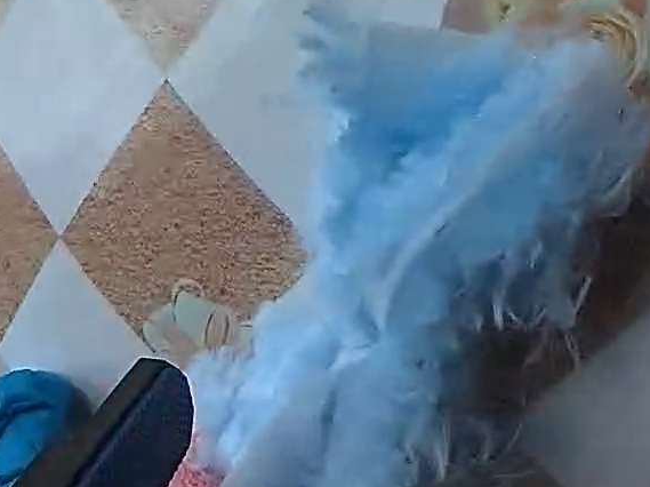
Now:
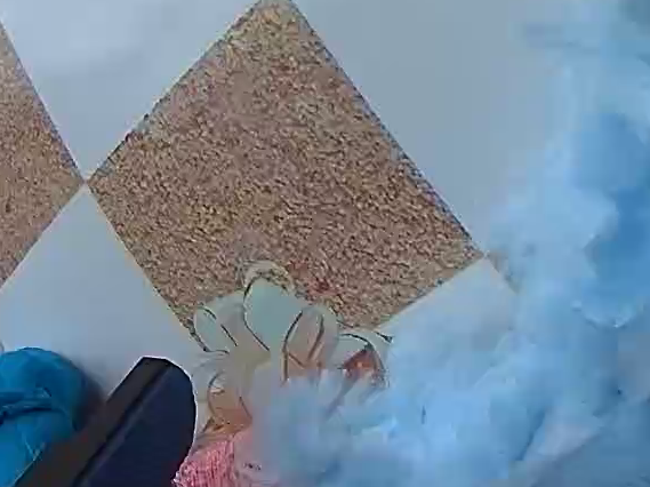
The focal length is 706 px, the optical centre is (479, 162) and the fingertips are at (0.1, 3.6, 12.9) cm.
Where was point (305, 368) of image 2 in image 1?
[213, 350]
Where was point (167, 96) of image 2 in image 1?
[107, 167]
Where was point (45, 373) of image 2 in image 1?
[41, 382]
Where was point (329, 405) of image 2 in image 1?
[222, 369]
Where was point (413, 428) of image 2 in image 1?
[269, 375]
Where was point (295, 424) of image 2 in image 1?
[202, 387]
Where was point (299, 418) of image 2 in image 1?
[203, 382]
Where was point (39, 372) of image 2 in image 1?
[37, 381]
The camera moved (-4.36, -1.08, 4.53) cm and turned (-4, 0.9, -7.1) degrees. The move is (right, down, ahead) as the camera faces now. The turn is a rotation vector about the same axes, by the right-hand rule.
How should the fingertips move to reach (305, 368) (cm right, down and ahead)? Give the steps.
Match in image 1: (213, 350)
Lens distortion: too large to triangulate
Estimated depth ≈ 13.7 cm
Right of the camera ≈ -3.5 cm
Down from the camera ≈ 4.2 cm
From the fingertips = (right, down, depth) − fingertips = (-3.5, 4.2, 13.7) − (0.1, 3.6, 12.9) = (-3.6, 0.6, 0.8) cm
If I closed now, would that point be between the fingertips? maybe
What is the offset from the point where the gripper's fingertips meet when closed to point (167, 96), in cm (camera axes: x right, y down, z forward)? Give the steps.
Match in image 1: (107, 167)
Lens distortion: too large to triangulate
Estimated depth ≈ 13.1 cm
Right of the camera ≈ -6.2 cm
Down from the camera ≈ -1.3 cm
From the fingertips = (right, down, depth) − fingertips = (-6.2, -1.3, 13.1) − (0.1, 3.6, 12.9) = (-6.3, -4.9, 0.2) cm
If I closed now, would that point be between the fingertips? no
